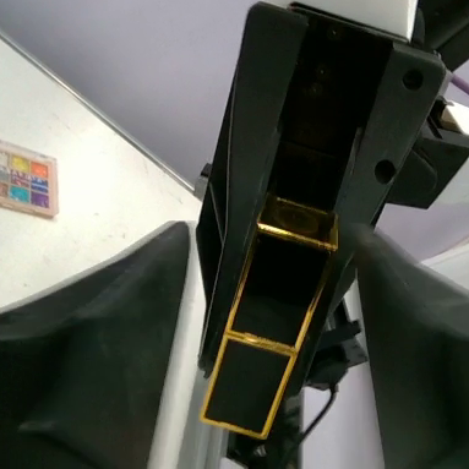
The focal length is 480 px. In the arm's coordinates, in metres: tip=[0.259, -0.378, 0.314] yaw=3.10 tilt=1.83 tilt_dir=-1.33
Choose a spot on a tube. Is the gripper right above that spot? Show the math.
Tube: at (271, 309)
Spot straight below the gripper: (245, 253)
Offset right in the picture ≈ 0.017 m
Offset up in the picture ≈ -0.008 m
Picture right, in the arm's axes = (cos(yaw), sin(yaw)) = (cos(3.10), sin(3.10)) = (-0.999, 0.042)
Picture up, in the arm's axes = (-sin(yaw), cos(yaw)) = (-0.042, -0.999)
Move = offset right × picture right + offset up × picture up = 0.017 × (-0.999, 0.042) + (-0.008) × (-0.042, -0.999) = (-0.017, 0.009) m
Goal = tip + move = (0.259, -0.378) + (-0.017, 0.009) = (0.242, -0.369) m
Distance to move = √((-0.017)² + 0.009²) = 0.019 m
Lined up (within 0.02 m)? 0.019 < 0.02, so yes
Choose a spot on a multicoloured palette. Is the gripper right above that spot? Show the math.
Multicoloured palette: at (18, 175)
Spot straight below the gripper: (245, 253)
Offset right in the picture ≈ -0.084 m
Offset up in the picture ≈ 0.280 m
Picture right, in the arm's axes = (cos(yaw), sin(yaw)) = (cos(3.10), sin(3.10)) = (-0.999, 0.042)
Picture up, in the arm's axes = (-sin(yaw), cos(yaw)) = (-0.042, -0.999)
Move = offset right × picture right + offset up × picture up = -0.084 × (-0.999, 0.042) + 0.280 × (-0.042, -0.999) = (0.072, -0.283) m
Goal = tip + move = (0.259, -0.378) + (0.072, -0.283) = (0.331, -0.661) m
Distance to move = √(0.072² + (-0.283)²) = 0.292 m
Lined up (within 0.02 m)? 0.292 ≥ 0.02, so no
